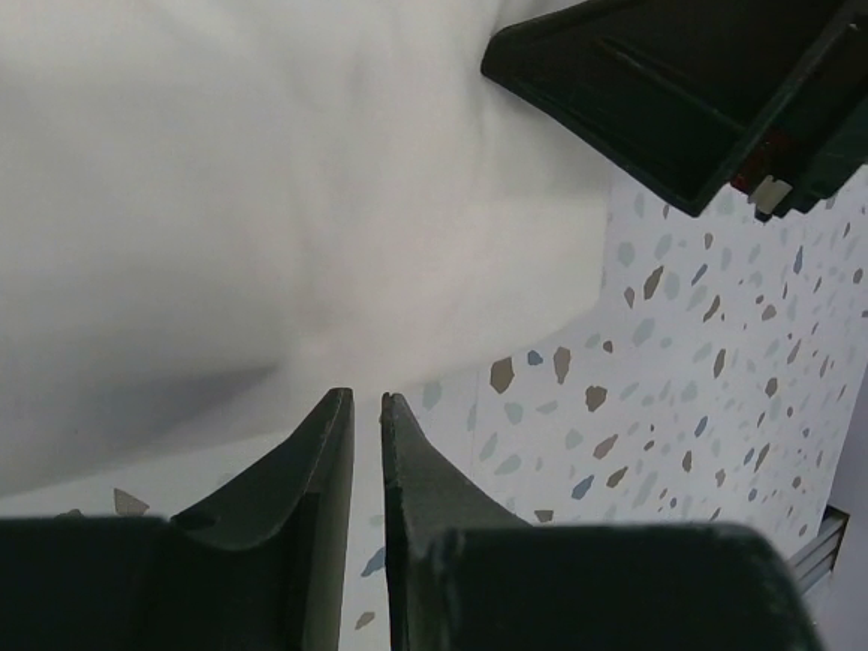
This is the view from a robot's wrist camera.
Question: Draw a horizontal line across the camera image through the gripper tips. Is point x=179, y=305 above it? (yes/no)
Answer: yes

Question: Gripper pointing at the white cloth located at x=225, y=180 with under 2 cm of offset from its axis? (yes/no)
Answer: no

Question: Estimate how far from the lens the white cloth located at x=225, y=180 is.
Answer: 16.5 cm

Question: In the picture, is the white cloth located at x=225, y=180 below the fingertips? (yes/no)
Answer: no

